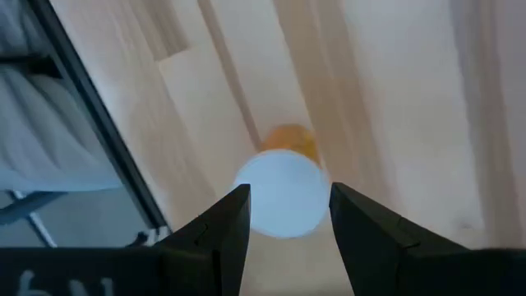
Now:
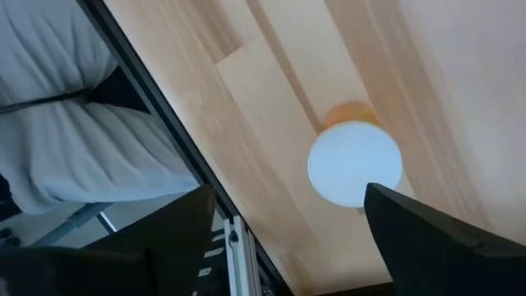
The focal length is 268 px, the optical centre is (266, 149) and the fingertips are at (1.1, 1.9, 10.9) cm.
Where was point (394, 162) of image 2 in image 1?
[320, 199]
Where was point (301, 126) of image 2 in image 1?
[240, 139]
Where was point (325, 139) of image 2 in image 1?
[258, 162]
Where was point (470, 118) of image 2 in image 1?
[400, 158]
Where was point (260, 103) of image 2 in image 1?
[200, 109]
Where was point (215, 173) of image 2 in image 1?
[143, 177]
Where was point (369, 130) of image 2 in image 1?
[300, 162]
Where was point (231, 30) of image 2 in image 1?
[178, 28]
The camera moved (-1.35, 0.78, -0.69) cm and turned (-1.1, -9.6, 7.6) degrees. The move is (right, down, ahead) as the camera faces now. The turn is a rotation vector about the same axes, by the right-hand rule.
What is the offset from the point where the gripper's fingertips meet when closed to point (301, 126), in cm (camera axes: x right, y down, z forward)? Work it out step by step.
Same point in image 1: (240, 139)
Lens distortion: small
Without the rotation = (240, 139) rotated by (1.1, 9.6, -7.6) degrees = (283, 134)
Parallax in x = 283 − 301 = -18 px
Pixels from centre = 283 − 266 = 17 px
Depth = (focal length × move right − pixels from centre × move ahead) / parallax = (268 × (-1.35) − 17 × (-0.69)) / (-18) = (-361.8 − (-11.73)) / (-18) = -350.07 / (-18) = 19.4 cm
Right of the camera = (x − centre x) × depth / focal length = (301 − 266) × 19.4 / 268 = 2.5 cm
Down from the camera = (y − centre y) × depth / focal length = (126 − 149) × 19.4 / 268 = -1.7 cm
Offset = (right, down, depth) − fingertips = (2.5, -1.7, 19.4) − (1.1, 1.9, 10.9) = (1.4, -3.6, 8.5) cm
Is that point where the fingertips would close? no
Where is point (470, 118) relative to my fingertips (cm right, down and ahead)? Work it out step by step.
Same point in image 1: (400, 158)
Lens distortion: small, but the shift is too small to rely on once the turn is undone
Depth ≈ 16.6 cm
Right of the camera ≈ 12.8 cm
Down from the camera ≈ -1.9 cm
Offset = (right, down, depth) − fingertips = (12.8, -1.9, 16.6) − (1.1, 1.9, 10.9) = (11.7, -3.8, 5.7) cm
Is that point where the fingertips would close? no
